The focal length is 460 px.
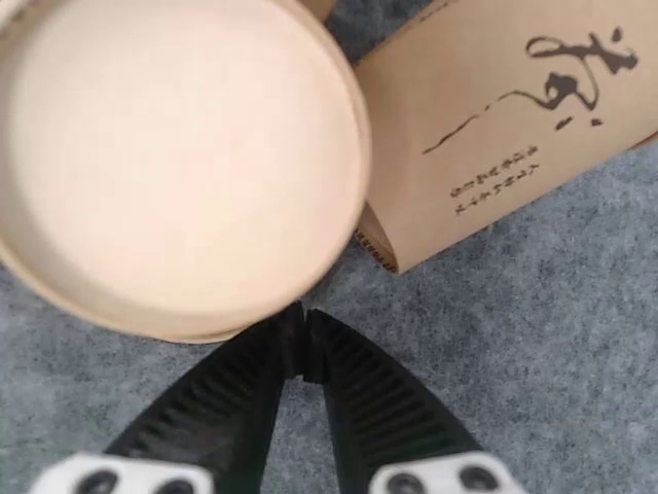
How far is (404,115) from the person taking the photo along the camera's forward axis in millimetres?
105

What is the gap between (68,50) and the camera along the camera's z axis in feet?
0.211

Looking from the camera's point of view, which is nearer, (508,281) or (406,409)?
(406,409)

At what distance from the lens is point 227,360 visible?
0.344 ft

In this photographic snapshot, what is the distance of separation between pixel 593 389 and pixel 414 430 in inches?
4.79

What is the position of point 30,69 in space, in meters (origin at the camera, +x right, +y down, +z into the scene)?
(-0.042, -0.024, 0.063)

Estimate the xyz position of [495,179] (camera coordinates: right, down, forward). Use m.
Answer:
(0.037, -0.016, 0.111)

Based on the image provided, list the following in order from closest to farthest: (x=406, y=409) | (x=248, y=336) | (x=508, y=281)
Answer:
1. (x=406, y=409)
2. (x=248, y=336)
3. (x=508, y=281)

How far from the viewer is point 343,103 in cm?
7.3

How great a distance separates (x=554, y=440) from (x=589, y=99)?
0.125 meters

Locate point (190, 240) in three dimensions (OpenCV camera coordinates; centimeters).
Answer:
(-2.2, -0.1, 6.9)

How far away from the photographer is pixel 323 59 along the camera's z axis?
7.1cm

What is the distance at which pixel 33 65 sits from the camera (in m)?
0.063

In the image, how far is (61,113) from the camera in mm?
64

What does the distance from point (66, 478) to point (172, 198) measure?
45 millimetres

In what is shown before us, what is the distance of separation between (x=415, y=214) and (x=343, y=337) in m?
0.036

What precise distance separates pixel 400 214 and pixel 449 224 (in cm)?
1.5

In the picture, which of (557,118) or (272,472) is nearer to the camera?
(557,118)

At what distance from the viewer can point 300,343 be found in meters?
0.122

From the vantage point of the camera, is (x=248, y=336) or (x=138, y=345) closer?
(x=248, y=336)

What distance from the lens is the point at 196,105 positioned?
0.068m

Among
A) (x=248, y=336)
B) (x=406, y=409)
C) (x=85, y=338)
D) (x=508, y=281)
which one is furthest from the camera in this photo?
(x=508, y=281)

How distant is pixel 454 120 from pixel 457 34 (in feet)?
0.066
